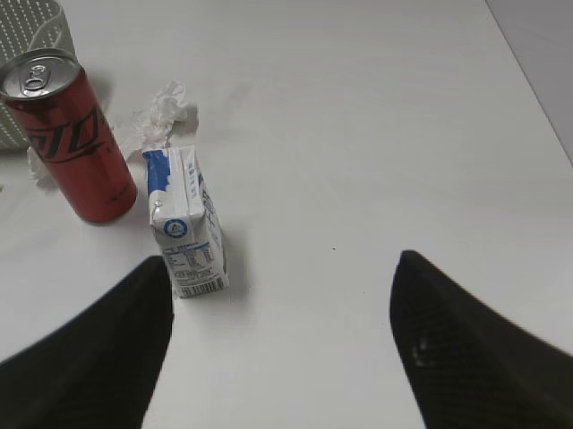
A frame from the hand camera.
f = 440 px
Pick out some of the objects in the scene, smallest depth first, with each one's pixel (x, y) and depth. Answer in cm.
white blue carton: [184, 224]; 26.1 cm
red soda can: [51, 96]; 27.9 cm
crumpled white tissue: [150, 129]; 44.0 cm

